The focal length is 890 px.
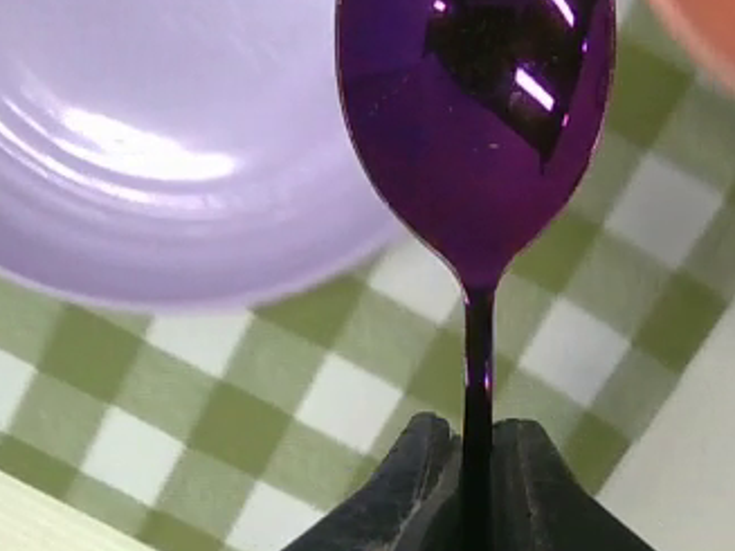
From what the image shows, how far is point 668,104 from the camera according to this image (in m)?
0.235

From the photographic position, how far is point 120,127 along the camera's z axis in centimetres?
25.6

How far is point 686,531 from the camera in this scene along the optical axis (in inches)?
10.39

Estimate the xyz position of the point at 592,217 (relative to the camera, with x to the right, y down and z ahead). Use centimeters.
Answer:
(6.4, -1.7, 24.6)

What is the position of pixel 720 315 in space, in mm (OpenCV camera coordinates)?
(99, 11, 236)

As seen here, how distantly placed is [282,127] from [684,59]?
111 millimetres

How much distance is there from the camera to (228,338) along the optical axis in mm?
271

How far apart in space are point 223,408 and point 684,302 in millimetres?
141

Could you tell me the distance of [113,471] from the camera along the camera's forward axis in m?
0.285

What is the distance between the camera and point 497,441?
12.1cm

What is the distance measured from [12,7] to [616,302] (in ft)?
0.598

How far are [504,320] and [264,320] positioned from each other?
0.071m

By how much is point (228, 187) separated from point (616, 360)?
12.1 centimetres

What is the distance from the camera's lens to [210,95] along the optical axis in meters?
0.251

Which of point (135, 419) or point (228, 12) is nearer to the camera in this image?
point (228, 12)

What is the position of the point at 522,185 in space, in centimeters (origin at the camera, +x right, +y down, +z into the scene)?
(2.1, -1.2, 11.7)

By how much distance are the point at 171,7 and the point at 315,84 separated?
4.2 cm

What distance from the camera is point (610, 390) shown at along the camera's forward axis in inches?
9.80

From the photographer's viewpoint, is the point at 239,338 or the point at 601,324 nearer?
the point at 601,324

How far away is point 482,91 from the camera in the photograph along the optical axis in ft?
0.374

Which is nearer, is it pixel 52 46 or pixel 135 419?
pixel 52 46
